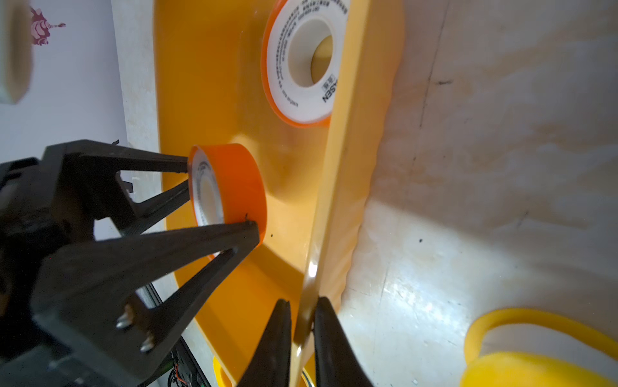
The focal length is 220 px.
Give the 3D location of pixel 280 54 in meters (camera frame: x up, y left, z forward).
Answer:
(0.079, 0.014, 0.138)

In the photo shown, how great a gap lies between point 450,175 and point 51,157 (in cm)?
20.8

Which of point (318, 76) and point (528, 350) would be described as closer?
point (528, 350)

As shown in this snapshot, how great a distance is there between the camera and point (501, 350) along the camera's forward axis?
0.08m

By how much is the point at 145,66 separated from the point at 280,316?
44.9 centimetres

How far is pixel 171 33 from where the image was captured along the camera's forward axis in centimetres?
15.7

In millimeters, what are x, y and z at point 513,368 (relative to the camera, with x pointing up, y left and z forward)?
(-59, -74, 76)

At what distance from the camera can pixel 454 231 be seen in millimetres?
105

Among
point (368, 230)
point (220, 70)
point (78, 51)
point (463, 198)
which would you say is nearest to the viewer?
point (463, 198)

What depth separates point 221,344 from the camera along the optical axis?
0.16m

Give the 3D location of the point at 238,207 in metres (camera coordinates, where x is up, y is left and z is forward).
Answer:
(-0.011, 0.036, 0.125)

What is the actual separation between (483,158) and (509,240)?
0.112 ft

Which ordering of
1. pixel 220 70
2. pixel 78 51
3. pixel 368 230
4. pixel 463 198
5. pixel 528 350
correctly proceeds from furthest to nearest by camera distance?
1. pixel 78 51
2. pixel 220 70
3. pixel 368 230
4. pixel 463 198
5. pixel 528 350

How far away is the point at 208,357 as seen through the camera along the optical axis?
36.1cm

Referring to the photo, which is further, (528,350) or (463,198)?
(463,198)

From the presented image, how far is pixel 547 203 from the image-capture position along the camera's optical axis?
0.08 m

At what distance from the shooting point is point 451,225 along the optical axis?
0.347 ft

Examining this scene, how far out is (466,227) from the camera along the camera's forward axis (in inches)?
4.01

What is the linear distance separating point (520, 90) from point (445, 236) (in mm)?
64

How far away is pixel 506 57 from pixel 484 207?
0.06 m

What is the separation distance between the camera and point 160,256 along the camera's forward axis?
0.286 ft

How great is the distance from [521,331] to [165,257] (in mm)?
145

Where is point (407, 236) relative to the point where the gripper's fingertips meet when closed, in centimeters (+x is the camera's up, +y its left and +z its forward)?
(2.5, -5.8, 2.5)

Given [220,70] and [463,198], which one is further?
[220,70]

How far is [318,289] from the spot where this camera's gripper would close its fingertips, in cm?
1.3

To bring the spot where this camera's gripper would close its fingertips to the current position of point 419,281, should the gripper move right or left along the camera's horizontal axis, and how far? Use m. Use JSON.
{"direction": "right", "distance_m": 0.064}

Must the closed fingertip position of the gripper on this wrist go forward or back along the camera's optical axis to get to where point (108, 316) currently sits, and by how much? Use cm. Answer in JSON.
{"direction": "back", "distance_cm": 1.7}
